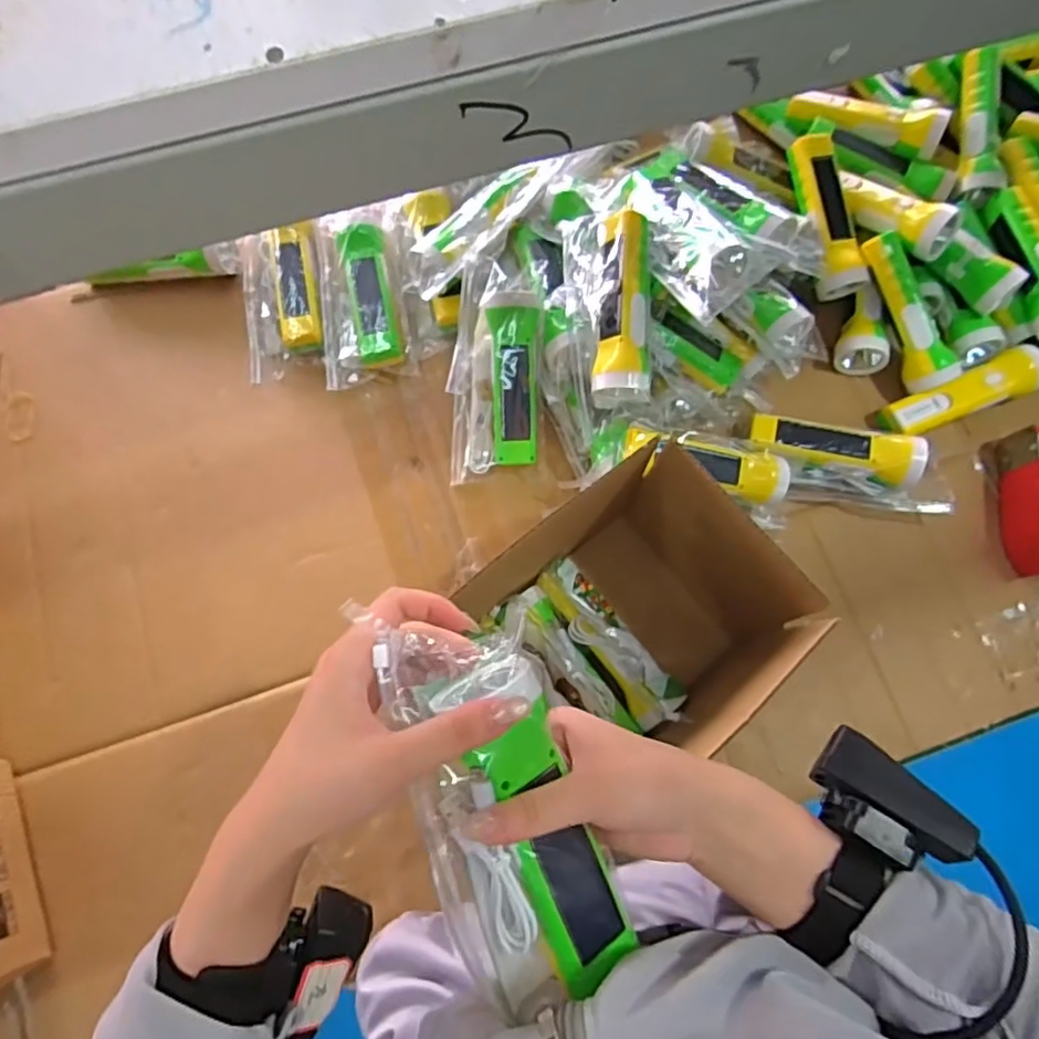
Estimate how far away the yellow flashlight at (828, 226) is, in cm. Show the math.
Edges: (809, 133), (845, 297)
True size ≈ 18.1 cm
Size in pixels = √((845 − 809)² + (297 − 133)²) = 168 px
Focal length ≈ 680 px
Depth = focal length × true size ÷ size in pixels = 680 × 18.1 ÷ 168 = 73.3 cm
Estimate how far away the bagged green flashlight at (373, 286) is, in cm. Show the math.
Edges: (341, 212), (372, 377)
True size ≈ 18.4 cm
Size in pixels = √((372 − 341)² + (377 − 212)²) = 168 px
Depth = focal length × true size ÷ size in pixels = 680 × 18.4 ÷ 168 = 74.5 cm
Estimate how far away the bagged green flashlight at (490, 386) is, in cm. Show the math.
Edges: (497, 260), (487, 473)
True size ≈ 21.7 cm
Size in pixels = √((497 − 487)² + (473 − 260)²) = 213 px
Depth = focal length × true size ÷ size in pixels = 680 × 21.7 ÷ 213 = 69.3 cm
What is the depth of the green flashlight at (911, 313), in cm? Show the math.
Edges: (866, 240), (938, 386)
True size ≈ 17.1 cm
Size in pixels = √((938 − 866)² + (386 − 240)²) = 163 px
Depth = focal length × true size ÷ size in pixels = 680 × 17.1 ÷ 163 = 71.3 cm
